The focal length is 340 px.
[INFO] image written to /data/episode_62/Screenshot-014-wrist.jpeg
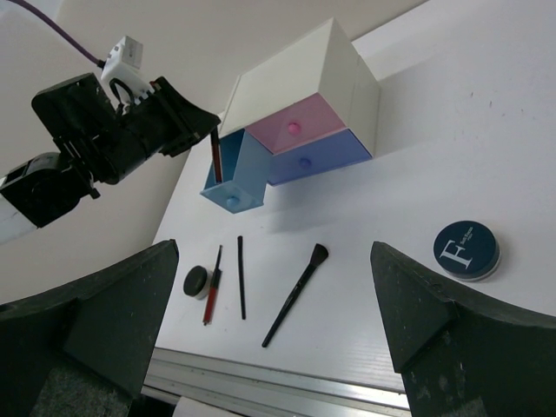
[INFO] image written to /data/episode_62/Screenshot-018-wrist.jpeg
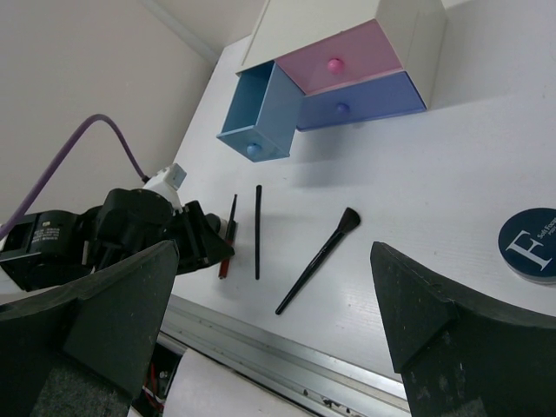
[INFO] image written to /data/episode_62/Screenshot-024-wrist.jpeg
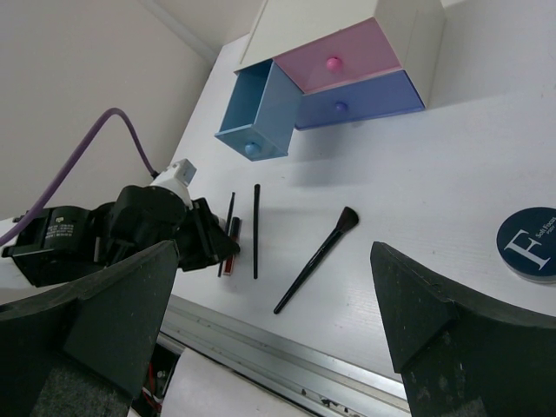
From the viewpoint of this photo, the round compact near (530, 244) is 11.5 in away.
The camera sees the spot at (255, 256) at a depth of 21.1 in.
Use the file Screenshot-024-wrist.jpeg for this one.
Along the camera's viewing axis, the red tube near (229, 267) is 22.2 in out.
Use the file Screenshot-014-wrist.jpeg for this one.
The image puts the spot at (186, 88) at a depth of 40.4 in.
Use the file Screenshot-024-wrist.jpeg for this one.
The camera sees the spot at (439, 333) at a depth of 3.3 in.
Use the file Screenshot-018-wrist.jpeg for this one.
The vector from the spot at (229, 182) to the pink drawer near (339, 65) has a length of 13.5 in.
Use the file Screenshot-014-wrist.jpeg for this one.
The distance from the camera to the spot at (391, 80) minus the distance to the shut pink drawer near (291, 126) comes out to 4.0 in.
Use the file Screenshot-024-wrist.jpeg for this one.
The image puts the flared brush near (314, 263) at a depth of 17.9 in.
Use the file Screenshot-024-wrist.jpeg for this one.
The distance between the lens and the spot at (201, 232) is 18.8 in.
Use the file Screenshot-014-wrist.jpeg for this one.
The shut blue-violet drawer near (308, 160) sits 23.4 in from the camera.
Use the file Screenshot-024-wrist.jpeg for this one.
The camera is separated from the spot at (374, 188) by 17.8 in.
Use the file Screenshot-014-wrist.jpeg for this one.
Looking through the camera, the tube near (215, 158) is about 20.9 in away.
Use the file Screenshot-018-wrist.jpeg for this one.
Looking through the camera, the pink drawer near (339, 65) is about 16.5 in away.
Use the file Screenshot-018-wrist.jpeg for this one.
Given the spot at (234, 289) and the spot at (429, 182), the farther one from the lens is the spot at (234, 289).
